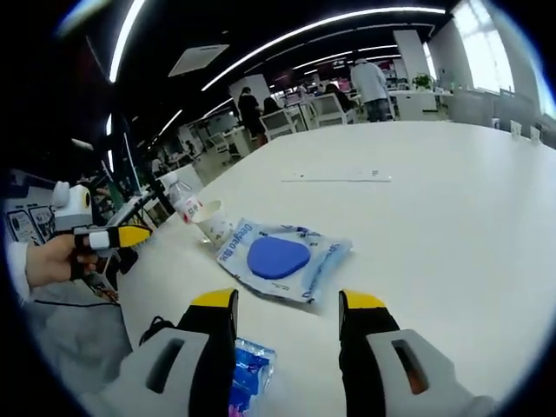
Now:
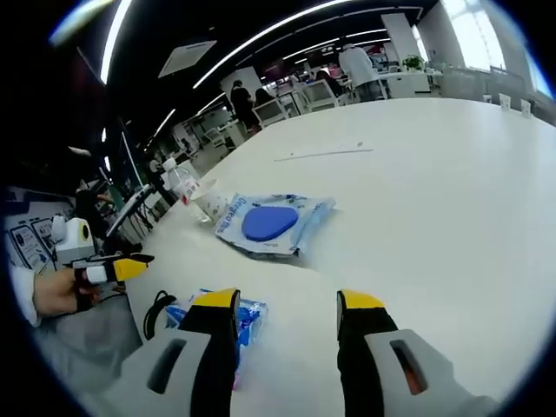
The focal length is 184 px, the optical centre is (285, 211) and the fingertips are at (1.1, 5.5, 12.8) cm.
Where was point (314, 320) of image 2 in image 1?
[326, 371]
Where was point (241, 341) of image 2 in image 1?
[252, 392]
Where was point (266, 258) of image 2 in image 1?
[274, 299]
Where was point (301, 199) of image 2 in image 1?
[313, 235]
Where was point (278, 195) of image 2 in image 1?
[288, 226]
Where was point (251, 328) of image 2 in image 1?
[260, 376]
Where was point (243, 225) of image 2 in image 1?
[249, 256]
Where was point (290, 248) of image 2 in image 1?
[303, 295]
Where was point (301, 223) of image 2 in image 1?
[315, 266]
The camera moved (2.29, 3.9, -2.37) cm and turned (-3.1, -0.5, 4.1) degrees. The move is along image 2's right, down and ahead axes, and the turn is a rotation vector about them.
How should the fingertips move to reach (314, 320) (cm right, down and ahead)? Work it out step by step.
Match in image 1: (326, 371)
Lens distortion: too large to triangulate
Depth by eye ≈ 15.8 cm
Right of the camera ≈ 2.9 cm
Down from the camera ≈ 10.8 cm
From the fingertips = (right, down, depth) - fingertips = (2.9, 10.8, 15.8) - (1.1, 5.5, 12.8) = (1.8, 5.3, 3.0) cm
Would the fingertips close on that exact spot? no
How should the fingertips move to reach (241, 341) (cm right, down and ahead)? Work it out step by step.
Match in image 1: (252, 392)
Lens distortion: too large to triangulate
Depth by eye ≈ 13.7 cm
Right of the camera ≈ -4.1 cm
Down from the camera ≈ 12.3 cm
From the fingertips = (right, down, depth) - fingertips = (-4.1, 12.3, 13.7) - (1.1, 5.5, 12.8) = (-5.2, 6.8, 0.9) cm
Would the fingertips close on that exact spot? no
